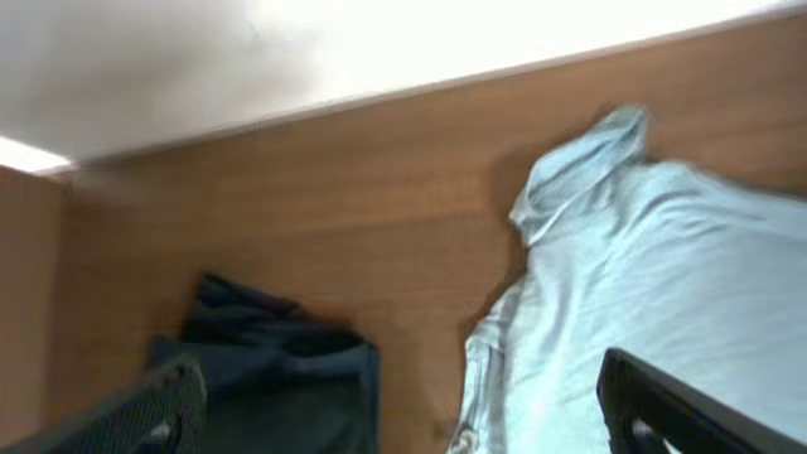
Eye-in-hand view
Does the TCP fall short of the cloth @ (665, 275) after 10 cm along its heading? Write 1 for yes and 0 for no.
1
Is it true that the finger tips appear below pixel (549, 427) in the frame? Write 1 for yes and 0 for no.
0
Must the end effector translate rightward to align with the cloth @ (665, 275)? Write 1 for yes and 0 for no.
1
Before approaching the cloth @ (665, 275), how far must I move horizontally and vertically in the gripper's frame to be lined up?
right 23.1 cm, then down 12.5 cm
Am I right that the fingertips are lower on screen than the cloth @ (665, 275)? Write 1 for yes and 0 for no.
1
